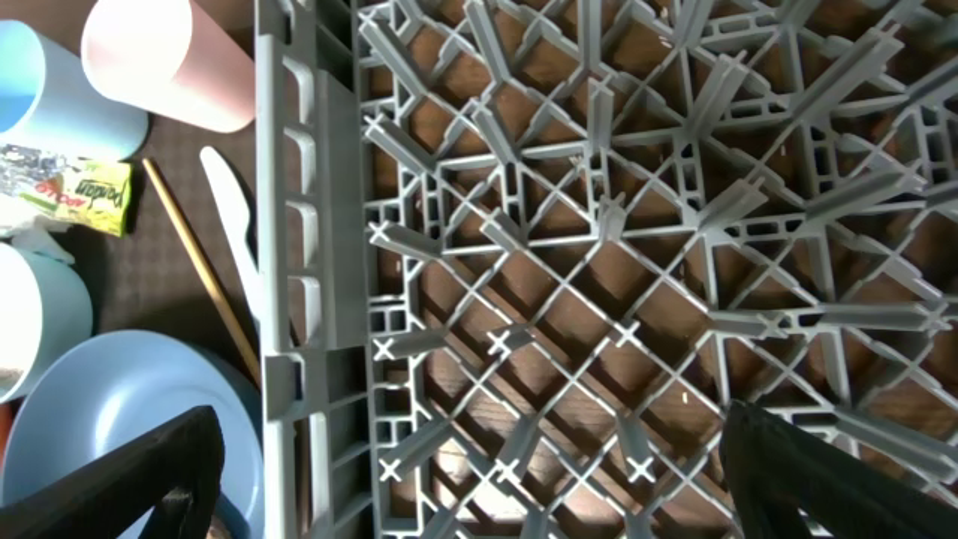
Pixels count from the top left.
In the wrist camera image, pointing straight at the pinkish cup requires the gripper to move up.
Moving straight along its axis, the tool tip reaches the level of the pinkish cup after 24 cm.
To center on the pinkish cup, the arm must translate left.
